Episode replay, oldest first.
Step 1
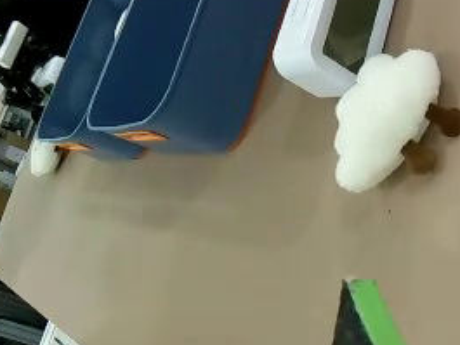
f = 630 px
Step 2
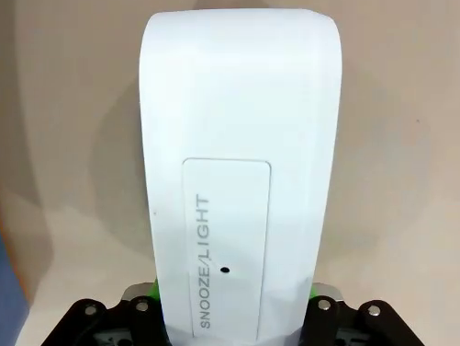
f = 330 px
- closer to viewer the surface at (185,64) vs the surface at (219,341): the surface at (185,64)
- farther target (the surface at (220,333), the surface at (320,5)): the surface at (320,5)
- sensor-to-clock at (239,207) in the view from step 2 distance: 8.2 centimeters
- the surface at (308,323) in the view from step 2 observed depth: 9.6 centimeters
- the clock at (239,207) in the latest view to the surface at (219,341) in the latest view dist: 5.0 centimeters
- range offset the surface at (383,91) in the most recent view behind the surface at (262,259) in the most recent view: 5.8 centimeters
